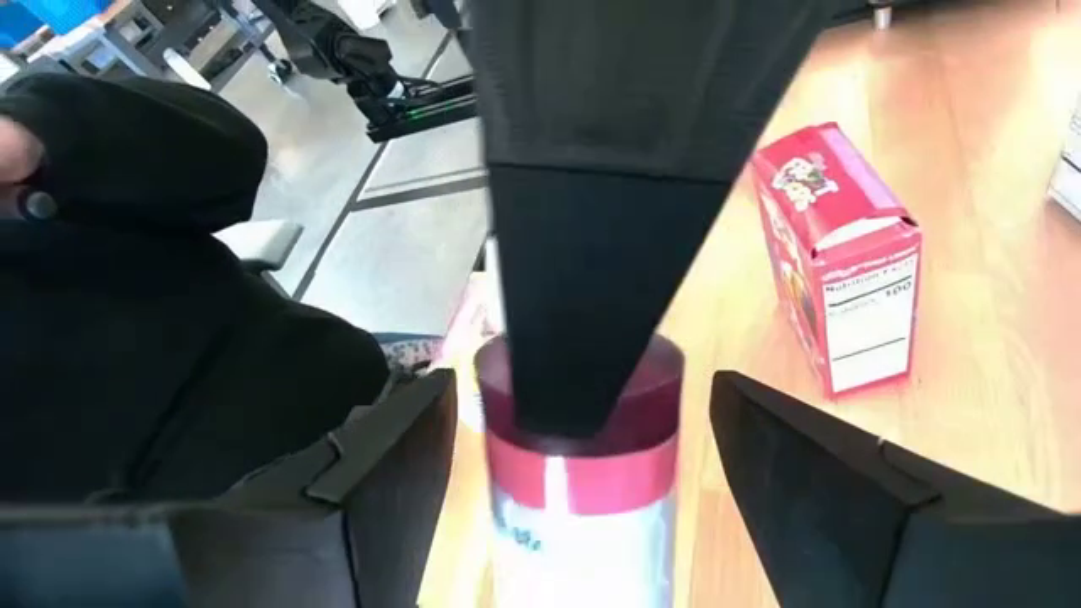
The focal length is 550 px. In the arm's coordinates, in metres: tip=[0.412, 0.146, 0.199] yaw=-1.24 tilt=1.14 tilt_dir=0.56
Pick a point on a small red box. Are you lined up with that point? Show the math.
Small red box: at (840, 254)
Spot straight below the gripper: below the image
Gap right in the image ≈ 0.072 m
Gap up in the image ≈ 0.092 m
Image right, in the arm's axes = (cos(yaw), sin(yaw)) = (cos(-1.24), sin(-1.24)) = (0.325, -0.946)
Image up, in the arm's axes = (-sin(yaw), cos(yaw)) = (0.946, 0.325)
Move = gap right × image right + gap up × image up = 0.072 × (0.325, -0.946) + 0.092 × (0.946, 0.325) = (0.110, -0.038) m
Goal = tip + move = (0.412, 0.146) + (0.110, -0.038) = (0.522, 0.108) m
Length of the move = √(0.110² + (-0.038)²) = 0.116 m
Lined up (within 0.02 m)? 0.116 ≥ 0.02, so no
